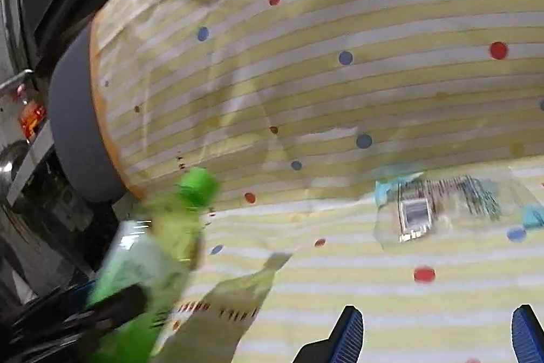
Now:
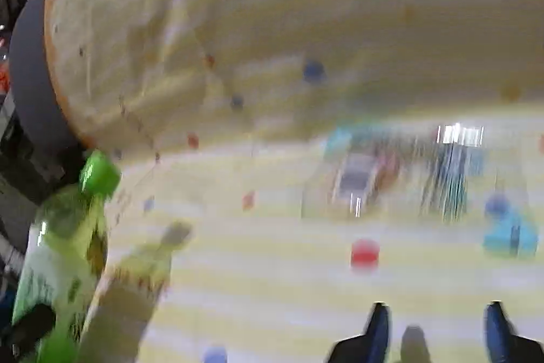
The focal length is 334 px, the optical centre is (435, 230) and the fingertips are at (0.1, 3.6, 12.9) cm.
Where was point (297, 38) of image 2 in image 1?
[352, 114]
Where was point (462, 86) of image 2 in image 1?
[479, 145]
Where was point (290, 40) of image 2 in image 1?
[346, 116]
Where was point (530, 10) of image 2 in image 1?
[527, 84]
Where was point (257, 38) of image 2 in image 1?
[318, 113]
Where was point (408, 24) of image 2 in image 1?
[438, 103]
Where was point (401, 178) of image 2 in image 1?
[443, 218]
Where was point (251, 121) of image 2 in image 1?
[308, 182]
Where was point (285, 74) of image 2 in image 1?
[341, 143]
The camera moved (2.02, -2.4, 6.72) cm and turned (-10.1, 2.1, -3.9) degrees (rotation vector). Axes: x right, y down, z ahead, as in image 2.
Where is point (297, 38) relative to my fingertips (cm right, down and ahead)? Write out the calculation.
In image 1: (352, 114)
Lens distortion: too large to triangulate
Depth by eye ≈ 19.3 cm
Right of the camera ≈ -9.8 cm
Down from the camera ≈ -13.7 cm
Offset = (right, down, depth) − fingertips = (-9.8, -13.7, 19.3) − (0.1, 3.6, 12.9) = (-9.9, -17.3, 6.4) cm
Between the fingers? no
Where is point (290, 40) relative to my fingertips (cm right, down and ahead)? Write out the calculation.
In image 1: (346, 116)
Lens distortion: too large to triangulate
Depth by eye ≈ 19.4 cm
Right of the camera ≈ -10.4 cm
Down from the camera ≈ -13.7 cm
Offset = (right, down, depth) − fingertips = (-10.4, -13.7, 19.4) − (0.1, 3.6, 12.9) = (-10.5, -17.3, 6.5) cm
Between the fingers? no
